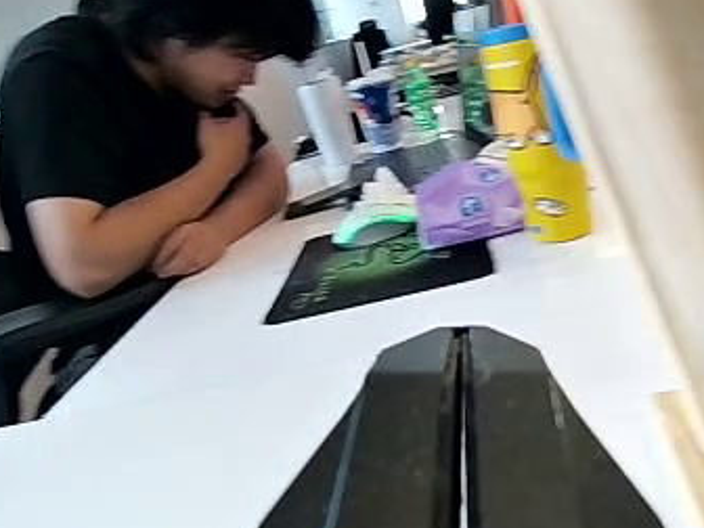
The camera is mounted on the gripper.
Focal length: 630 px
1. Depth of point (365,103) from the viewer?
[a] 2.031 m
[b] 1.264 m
b
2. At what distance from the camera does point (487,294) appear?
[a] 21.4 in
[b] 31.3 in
a
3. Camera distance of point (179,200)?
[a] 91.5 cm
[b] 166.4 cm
a
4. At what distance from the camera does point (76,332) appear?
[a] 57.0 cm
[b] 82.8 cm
b
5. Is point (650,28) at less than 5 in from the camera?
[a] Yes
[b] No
a
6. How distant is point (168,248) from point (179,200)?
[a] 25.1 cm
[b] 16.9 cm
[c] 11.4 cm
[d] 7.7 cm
d
